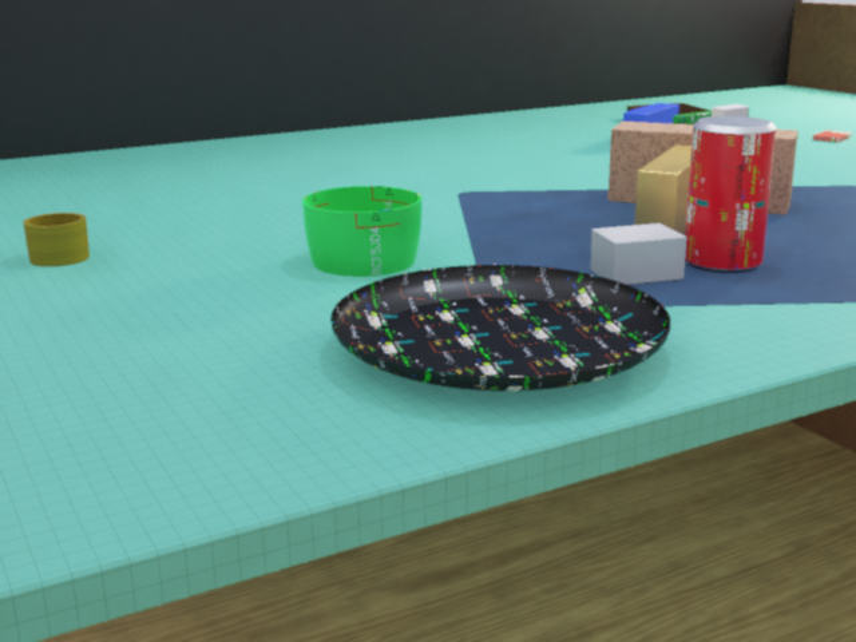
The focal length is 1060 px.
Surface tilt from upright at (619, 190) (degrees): 0
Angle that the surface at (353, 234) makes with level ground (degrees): 87
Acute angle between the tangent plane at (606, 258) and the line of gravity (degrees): 0
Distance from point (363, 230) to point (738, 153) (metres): 0.308
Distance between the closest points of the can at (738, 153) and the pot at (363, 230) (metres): 0.225
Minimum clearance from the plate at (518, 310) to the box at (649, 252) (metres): 0.052
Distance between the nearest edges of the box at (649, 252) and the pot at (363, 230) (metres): 0.145
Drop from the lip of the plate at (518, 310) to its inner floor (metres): 0.019
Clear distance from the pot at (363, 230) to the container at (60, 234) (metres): 0.196
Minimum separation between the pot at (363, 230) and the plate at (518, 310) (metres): 0.071
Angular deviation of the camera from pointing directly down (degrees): 70
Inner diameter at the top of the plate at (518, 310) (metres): 0.226
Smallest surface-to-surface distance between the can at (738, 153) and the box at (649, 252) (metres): 0.021
